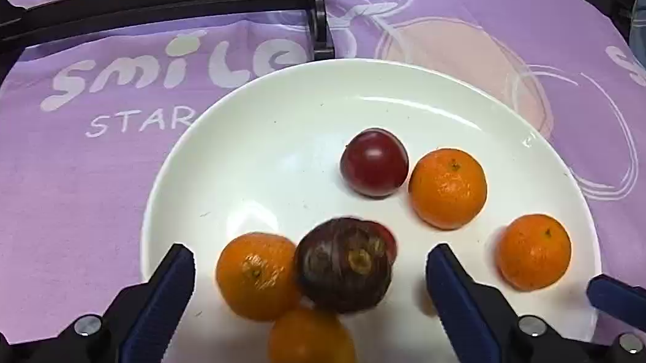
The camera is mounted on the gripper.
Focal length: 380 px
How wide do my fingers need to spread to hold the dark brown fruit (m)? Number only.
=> 0.042
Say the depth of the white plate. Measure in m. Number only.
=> 0.237
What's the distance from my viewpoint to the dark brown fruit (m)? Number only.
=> 0.143
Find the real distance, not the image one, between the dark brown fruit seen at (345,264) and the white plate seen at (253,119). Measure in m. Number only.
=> 0.125
